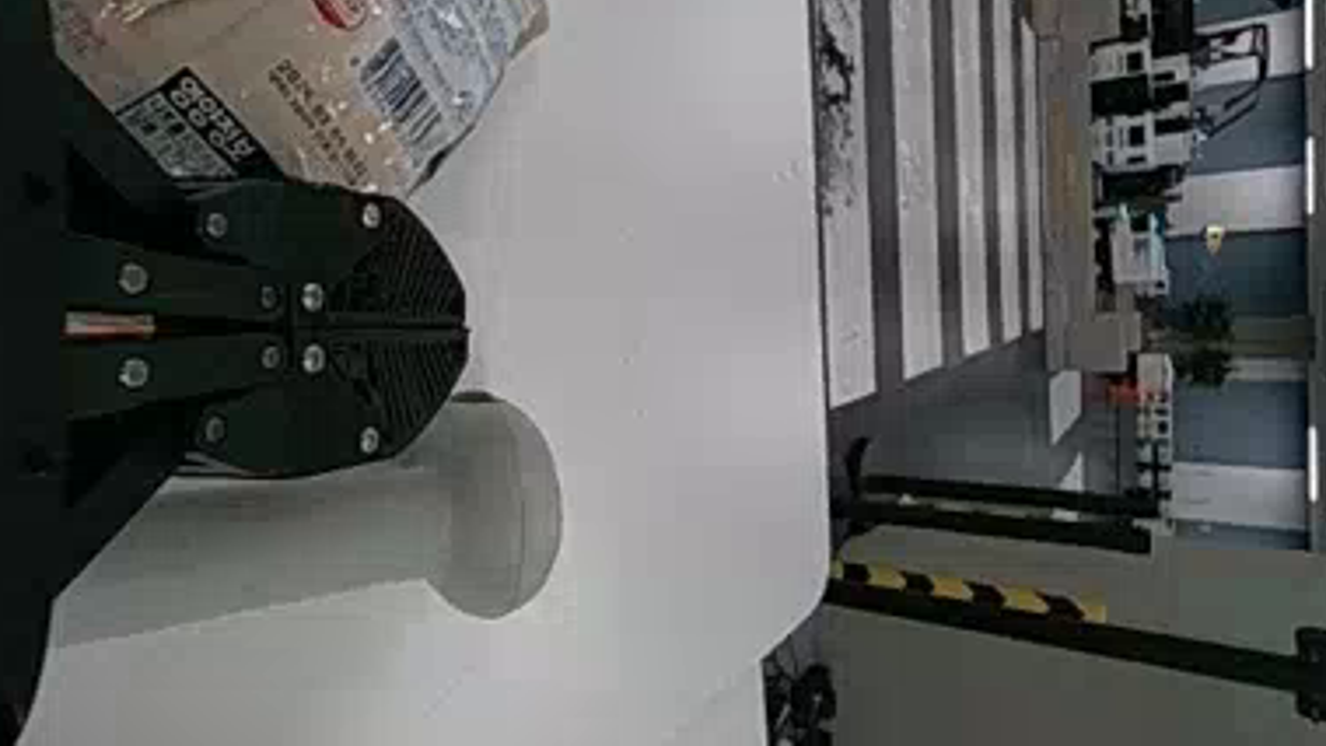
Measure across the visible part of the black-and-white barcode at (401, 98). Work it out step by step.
True size ≈ 2.9 cm
Edge pixels: (376, 57), (433, 149)
Size in pixels = √((433 - 376)² + (149 - 57)²) = 108 px
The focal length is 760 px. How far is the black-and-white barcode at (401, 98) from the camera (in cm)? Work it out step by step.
Depth = focal length · true size / size in pixels = 760 · 2.9 / 108 = 20.4 cm
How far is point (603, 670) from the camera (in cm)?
36.5
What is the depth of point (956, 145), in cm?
378.6
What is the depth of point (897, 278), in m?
3.019
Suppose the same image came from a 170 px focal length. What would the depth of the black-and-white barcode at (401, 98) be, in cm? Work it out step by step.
Depth = focal length · true size / size in pixels = 170 · 2.9 / 108 = 4.6 cm
